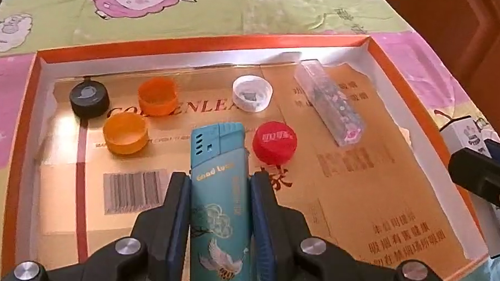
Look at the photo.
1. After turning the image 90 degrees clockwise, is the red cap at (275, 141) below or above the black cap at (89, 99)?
Below.
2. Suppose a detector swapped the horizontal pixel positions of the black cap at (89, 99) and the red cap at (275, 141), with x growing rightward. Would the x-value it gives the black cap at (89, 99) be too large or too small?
Too large.
